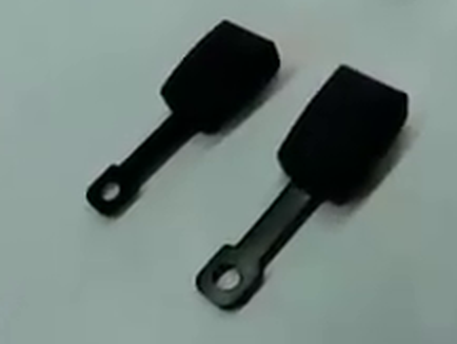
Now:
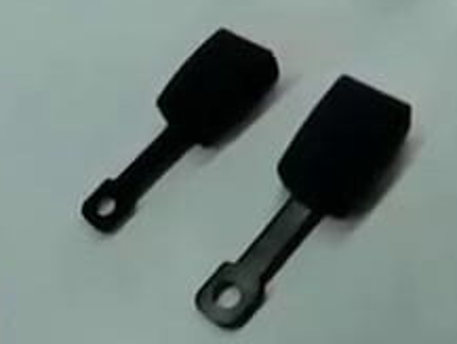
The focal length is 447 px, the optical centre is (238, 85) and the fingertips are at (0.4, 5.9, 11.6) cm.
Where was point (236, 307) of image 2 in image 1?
[236, 288]
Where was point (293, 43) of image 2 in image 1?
[295, 34]
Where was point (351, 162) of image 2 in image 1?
[349, 149]
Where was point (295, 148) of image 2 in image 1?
[295, 136]
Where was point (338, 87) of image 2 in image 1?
[336, 77]
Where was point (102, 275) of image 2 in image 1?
[105, 259]
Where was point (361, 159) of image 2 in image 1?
[359, 146]
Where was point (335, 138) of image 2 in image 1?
[334, 126]
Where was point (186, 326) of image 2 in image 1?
[187, 309]
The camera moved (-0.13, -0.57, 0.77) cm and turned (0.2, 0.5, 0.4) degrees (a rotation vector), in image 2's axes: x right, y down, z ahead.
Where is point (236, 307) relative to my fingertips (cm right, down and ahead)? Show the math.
Match in image 1: (236, 288)
Lens distortion: too large to triangulate
Depth ≈ 20.9 cm
Right of the camera ≈ -0.1 cm
Down from the camera ≈ 11.3 cm
Offset = (right, down, depth) − fingertips = (-0.1, 11.3, 20.9) − (0.4, 5.9, 11.6) = (-0.5, 5.4, 9.3) cm
Would the fingertips close on that exact spot? no
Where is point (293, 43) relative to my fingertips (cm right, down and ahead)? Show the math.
Match in image 1: (295, 34)
Lens distortion: small
Corrected for the turn = (295, 34) rotated by (-0.2, -0.5, -0.4) degrees = (291, 35)
Shift in y = 35 − 43 = -8 px, too small to triangulate
Depth ≈ 33.5 cm
Right of the camera = (x − centre x) × depth ÷ focal length = (293 − 238) × 33.5 ÷ 447 = 4.1 cm
Down from the camera = (y − centre y) × depth ÷ focal length = (43 − 85) × 33.5 ÷ 447 = -3.1 cm
Offset = (right, down, depth) − fingertips = (4.1, -3.1, 33.5) − (0.4, 5.9, 11.6) = (3.7, -9.0, 21.9) cm
Would the fingertips close on that exact spot? no
